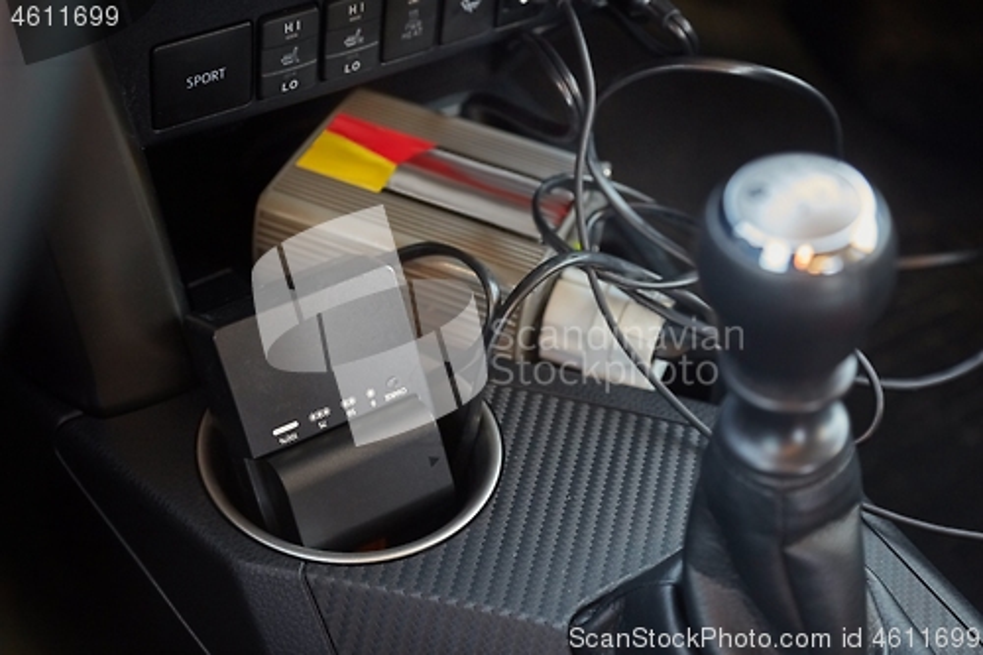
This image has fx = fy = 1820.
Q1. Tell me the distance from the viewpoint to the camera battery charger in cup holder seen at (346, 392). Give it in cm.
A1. 53.0 cm from the camera.

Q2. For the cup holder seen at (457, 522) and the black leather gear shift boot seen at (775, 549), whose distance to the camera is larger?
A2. The cup holder, I'd say.

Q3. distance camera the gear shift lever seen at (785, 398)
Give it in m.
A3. That's 0.413 m.

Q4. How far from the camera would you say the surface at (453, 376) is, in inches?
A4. It's roughly 22.1 in from the lens.

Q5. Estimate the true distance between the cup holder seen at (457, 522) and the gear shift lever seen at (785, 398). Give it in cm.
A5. Around 15.0 cm, point to point.

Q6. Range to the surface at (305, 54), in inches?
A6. Looks like 22.2 in.

